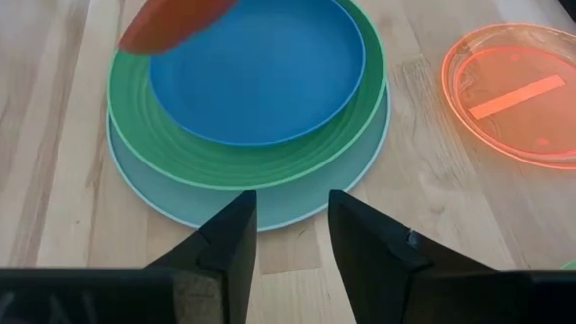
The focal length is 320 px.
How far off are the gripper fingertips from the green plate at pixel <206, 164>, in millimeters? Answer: It's 173mm.
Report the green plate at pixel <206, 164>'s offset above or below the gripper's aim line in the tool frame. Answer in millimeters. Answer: Move the gripper 54mm down.
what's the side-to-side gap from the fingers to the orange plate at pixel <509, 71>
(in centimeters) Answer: 22.9cm right.
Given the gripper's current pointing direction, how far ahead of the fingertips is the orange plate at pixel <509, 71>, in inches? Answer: 8.5in more.
